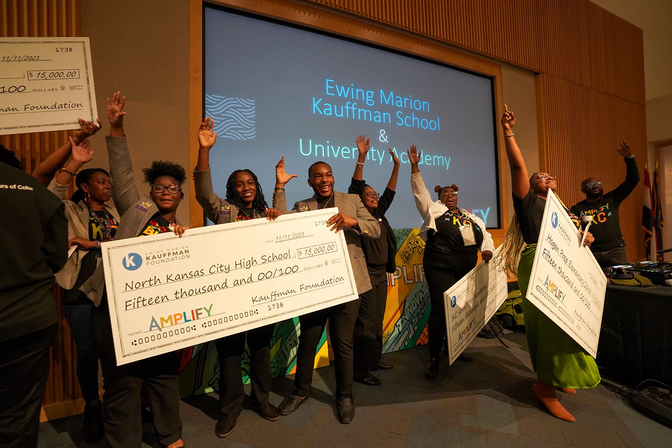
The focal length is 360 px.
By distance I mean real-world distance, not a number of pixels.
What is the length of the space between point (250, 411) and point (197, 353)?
0.60m

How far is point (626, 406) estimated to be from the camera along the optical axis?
7.10ft

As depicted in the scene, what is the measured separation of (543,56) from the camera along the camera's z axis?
204 inches

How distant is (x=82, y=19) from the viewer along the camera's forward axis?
2.53 metres

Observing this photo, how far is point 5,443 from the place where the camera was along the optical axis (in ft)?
3.72

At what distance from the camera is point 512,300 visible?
4.02 meters

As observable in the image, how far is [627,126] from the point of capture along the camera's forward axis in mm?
6168

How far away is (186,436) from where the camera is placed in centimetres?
193

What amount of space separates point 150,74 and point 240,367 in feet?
7.40

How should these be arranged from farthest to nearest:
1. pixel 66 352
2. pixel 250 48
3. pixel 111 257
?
pixel 250 48
pixel 66 352
pixel 111 257

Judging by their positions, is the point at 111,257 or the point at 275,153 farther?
the point at 275,153

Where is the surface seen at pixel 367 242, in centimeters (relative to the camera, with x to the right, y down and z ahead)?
(23, 13, 256)

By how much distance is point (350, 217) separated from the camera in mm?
2084

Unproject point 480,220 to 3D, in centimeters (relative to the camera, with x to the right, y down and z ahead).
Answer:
(124, -3, 305)

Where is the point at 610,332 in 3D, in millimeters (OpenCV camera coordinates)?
(1990, 787, 2590)

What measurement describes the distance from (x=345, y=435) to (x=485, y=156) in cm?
395

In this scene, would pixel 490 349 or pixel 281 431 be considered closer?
pixel 281 431

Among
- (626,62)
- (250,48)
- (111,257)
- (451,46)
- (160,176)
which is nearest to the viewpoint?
(111,257)

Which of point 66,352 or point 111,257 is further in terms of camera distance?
point 66,352

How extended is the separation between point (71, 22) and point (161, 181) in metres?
1.64

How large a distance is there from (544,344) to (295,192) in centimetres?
225

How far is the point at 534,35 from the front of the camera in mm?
5113

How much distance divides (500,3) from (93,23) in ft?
15.8
